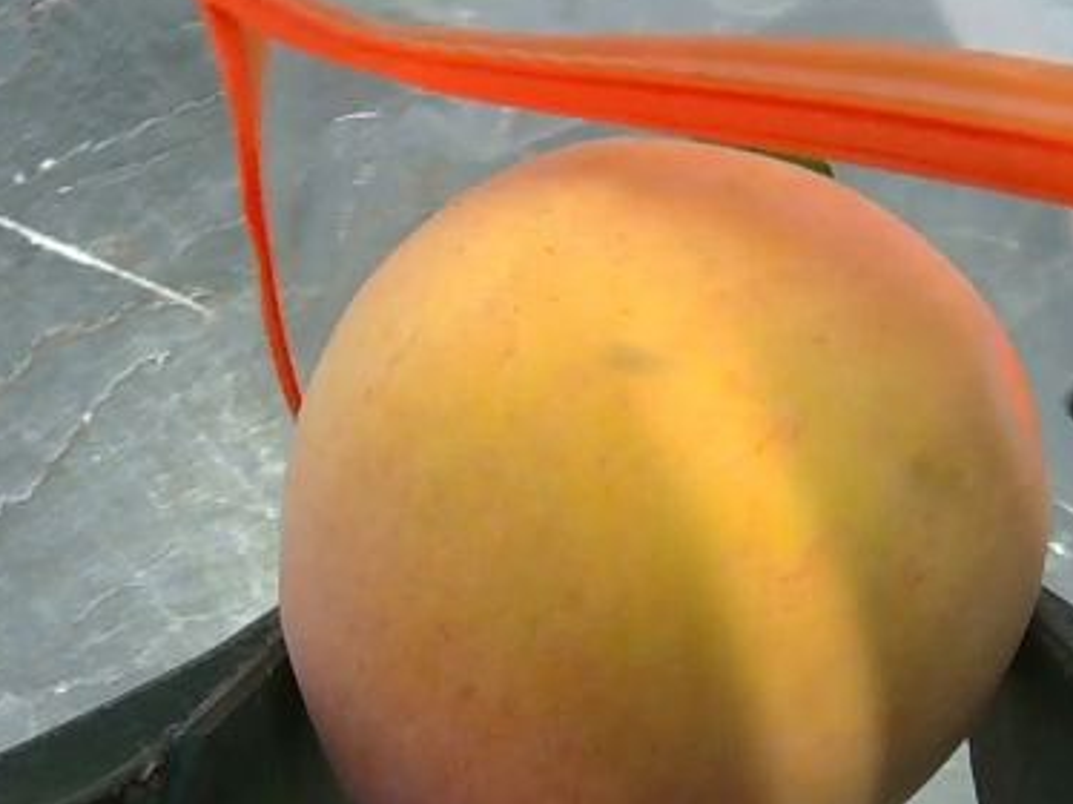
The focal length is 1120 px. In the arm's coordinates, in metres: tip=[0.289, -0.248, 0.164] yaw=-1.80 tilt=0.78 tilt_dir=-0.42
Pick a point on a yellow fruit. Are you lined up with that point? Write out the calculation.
Yellow fruit: at (669, 498)
Where the gripper would land if lowered straight down: (674, 582)
Gap right in the image ≈ -0.011 m
Gap up in the image ≈ 0.021 m
Image right, in the arm's axes = (cos(yaw), sin(yaw)) = (cos(-1.80), sin(-1.80)) = (-0.227, -0.974)
Image up, in the arm's axes = (-sin(yaw), cos(yaw)) = (0.974, -0.227)
Move = gap right * image right + gap up * image up = -0.011 * (-0.227, -0.974) + 0.021 * (0.974, -0.227) = (0.023, 0.006) m
New position = tip + move = (0.289, -0.248) + (0.023, 0.006) = (0.312, -0.242) m
Distance to move = sqrt(0.023^2 + 0.006^2) = 0.024 m
Lined up (within 0.02 m)? 0.024 >= 0.02, so no
